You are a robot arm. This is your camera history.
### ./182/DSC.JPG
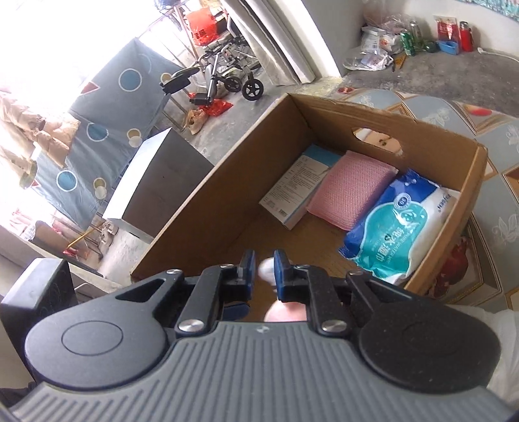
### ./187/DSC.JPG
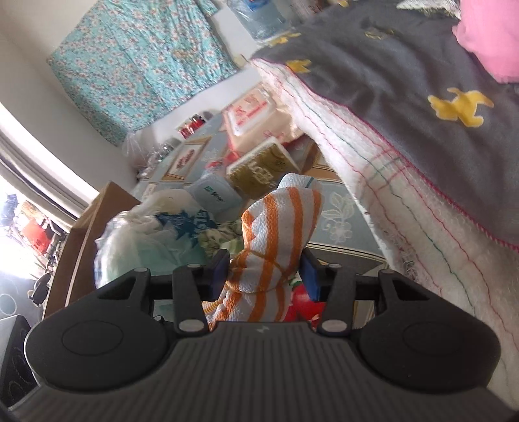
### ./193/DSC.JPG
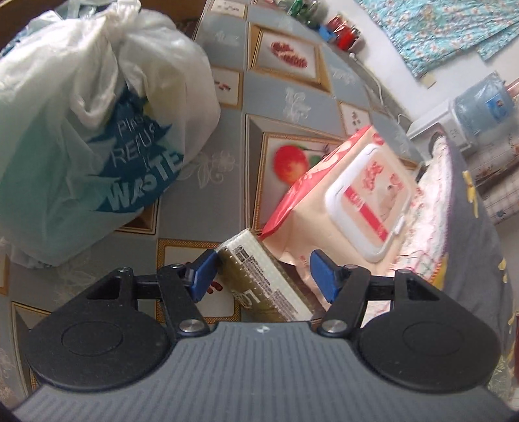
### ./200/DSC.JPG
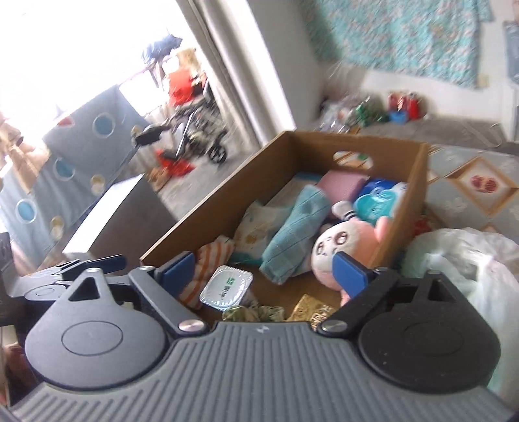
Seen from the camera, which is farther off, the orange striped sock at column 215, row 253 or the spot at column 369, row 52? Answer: the spot at column 369, row 52
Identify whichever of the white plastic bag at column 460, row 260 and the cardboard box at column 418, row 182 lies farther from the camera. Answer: the cardboard box
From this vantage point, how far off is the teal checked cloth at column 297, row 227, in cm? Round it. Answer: approx. 36 centimeters
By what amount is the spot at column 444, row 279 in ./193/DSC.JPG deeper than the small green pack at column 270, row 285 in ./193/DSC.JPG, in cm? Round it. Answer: approx. 5 centimeters
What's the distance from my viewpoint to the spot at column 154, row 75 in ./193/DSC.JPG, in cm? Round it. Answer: approx. 14 centimeters
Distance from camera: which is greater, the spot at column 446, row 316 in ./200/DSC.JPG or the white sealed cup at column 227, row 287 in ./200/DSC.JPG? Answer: the white sealed cup at column 227, row 287 in ./200/DSC.JPG
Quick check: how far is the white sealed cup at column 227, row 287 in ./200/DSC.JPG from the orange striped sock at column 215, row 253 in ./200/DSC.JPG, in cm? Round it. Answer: approx. 9 centimeters
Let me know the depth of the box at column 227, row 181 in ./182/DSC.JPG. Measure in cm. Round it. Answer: approx. 40 centimeters
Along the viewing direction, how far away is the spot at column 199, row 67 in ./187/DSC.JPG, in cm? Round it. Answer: approx. 155 centimeters
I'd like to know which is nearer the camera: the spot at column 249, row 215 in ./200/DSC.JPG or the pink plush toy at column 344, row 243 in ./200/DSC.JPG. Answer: the pink plush toy at column 344, row 243 in ./200/DSC.JPG
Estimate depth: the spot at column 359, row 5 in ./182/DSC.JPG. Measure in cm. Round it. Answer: approx. 124 centimeters
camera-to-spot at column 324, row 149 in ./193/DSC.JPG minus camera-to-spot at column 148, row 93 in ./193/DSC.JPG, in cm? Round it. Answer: approx. 16 centimeters
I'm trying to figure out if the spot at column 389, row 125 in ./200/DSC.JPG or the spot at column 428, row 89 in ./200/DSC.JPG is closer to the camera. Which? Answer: the spot at column 428, row 89 in ./200/DSC.JPG
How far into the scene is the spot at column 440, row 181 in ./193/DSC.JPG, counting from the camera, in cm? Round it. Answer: approx. 27 centimeters
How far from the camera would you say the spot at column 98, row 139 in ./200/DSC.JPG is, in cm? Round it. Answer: approx. 197 centimeters
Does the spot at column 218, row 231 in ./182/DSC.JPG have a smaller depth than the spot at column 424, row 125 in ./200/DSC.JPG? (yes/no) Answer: yes
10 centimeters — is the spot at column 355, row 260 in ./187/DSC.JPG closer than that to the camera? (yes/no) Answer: no
